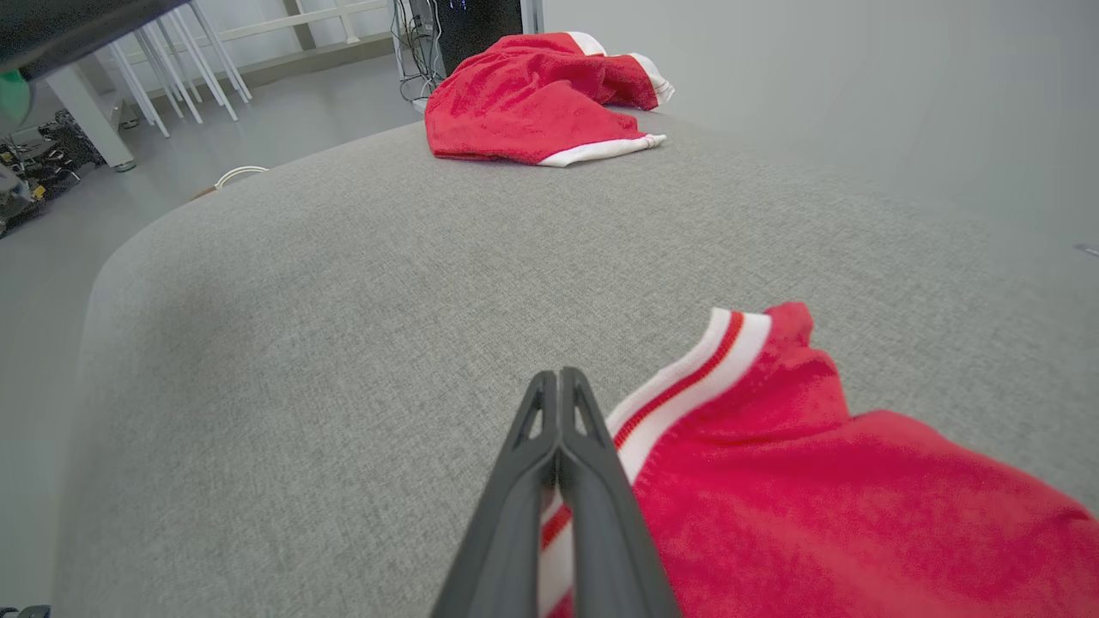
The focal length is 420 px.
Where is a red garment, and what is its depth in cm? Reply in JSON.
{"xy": [517, 110], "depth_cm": 31.8}
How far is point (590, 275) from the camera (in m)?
0.198
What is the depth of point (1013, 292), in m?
0.174
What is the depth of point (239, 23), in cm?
224.5
